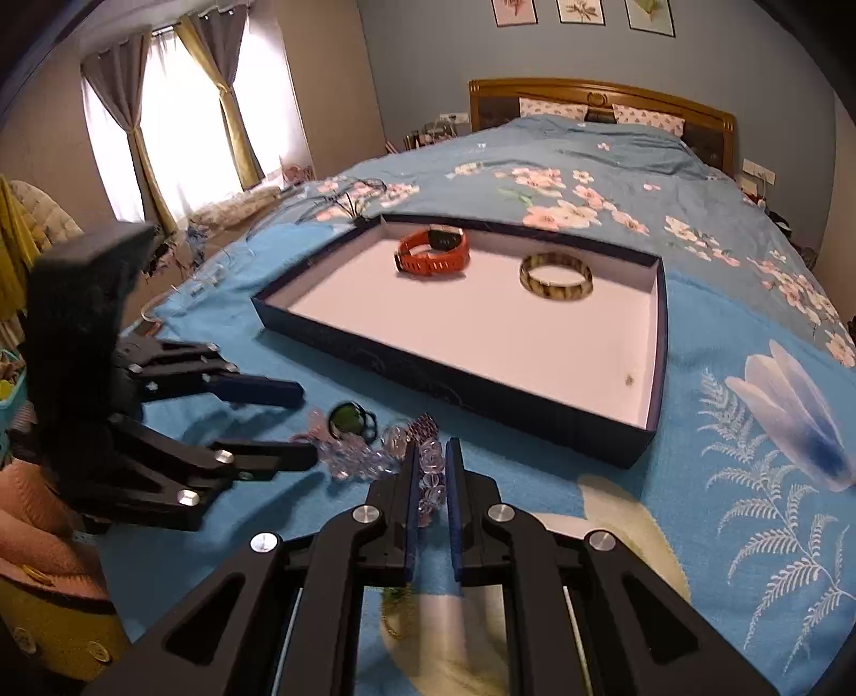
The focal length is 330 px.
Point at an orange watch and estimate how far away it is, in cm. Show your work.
Location: (447, 240)
Endpoints: (395, 254), (469, 247)
Size in the image = √((469 - 395)² + (254 - 247)²) = 74 px
Actual size ≈ 6.6 cm
Depth = focal length × actual size / size in the image = 330 × 6.6 / 74 = 29.4 cm
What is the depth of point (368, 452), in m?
0.158
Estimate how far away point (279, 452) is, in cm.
13.9
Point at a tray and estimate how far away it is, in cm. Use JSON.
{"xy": [568, 373], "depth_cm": 18.2}
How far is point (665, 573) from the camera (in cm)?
9.3
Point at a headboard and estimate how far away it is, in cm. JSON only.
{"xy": [495, 100], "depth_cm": 163.0}
